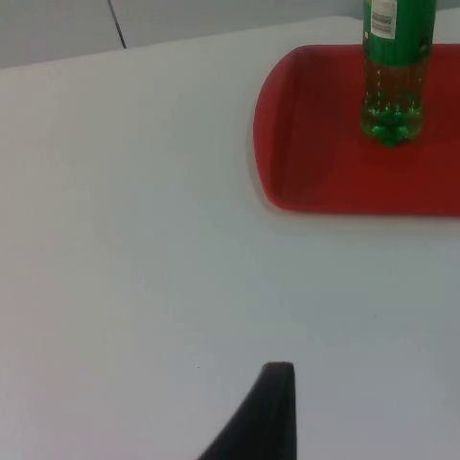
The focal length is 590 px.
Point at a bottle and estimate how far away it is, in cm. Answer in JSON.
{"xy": [399, 26], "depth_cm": 47.7}
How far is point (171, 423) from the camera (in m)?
0.41
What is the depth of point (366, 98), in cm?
55.9
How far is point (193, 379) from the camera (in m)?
0.43
